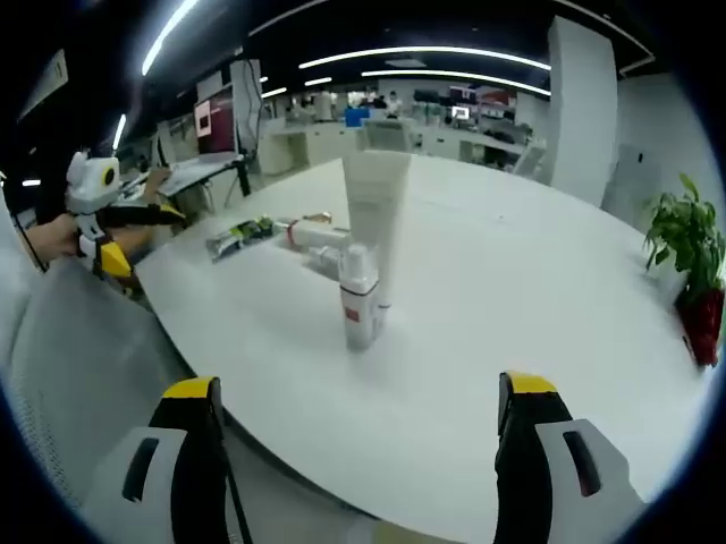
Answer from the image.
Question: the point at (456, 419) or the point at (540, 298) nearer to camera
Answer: the point at (456, 419)

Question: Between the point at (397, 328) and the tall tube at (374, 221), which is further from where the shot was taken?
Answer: the point at (397, 328)

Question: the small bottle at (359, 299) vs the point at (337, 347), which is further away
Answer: the point at (337, 347)

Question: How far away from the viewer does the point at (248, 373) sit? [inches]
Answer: 9 inches

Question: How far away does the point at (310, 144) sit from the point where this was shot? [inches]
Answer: 110 inches

